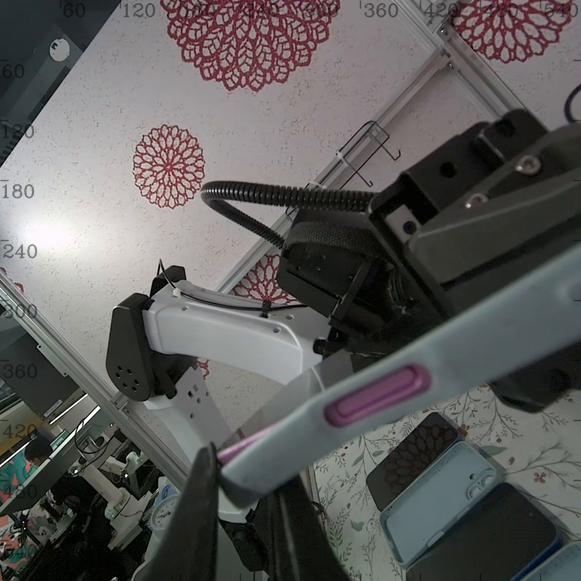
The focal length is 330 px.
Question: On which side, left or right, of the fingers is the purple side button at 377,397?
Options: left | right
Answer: right

